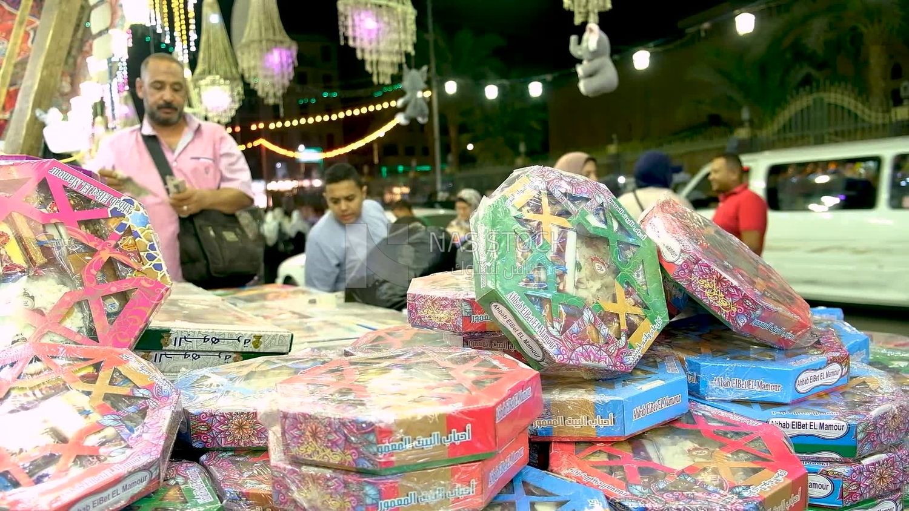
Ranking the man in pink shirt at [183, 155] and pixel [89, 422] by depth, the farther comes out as the man in pink shirt at [183, 155].
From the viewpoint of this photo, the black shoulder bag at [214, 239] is 3.38 meters away.
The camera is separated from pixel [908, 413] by 2.04 meters.
